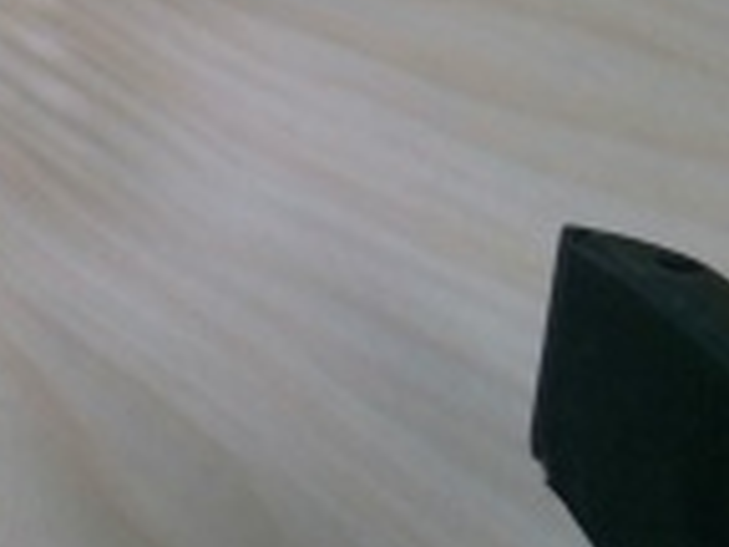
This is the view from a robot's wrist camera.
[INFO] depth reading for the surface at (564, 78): 0.209 metres
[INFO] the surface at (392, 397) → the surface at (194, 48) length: 0.077 metres
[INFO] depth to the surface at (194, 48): 0.206 metres
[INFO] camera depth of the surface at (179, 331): 0.179 metres
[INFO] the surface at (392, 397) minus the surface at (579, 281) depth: 0.077 metres
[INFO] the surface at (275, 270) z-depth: 0.186 metres
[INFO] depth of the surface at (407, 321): 0.184 metres
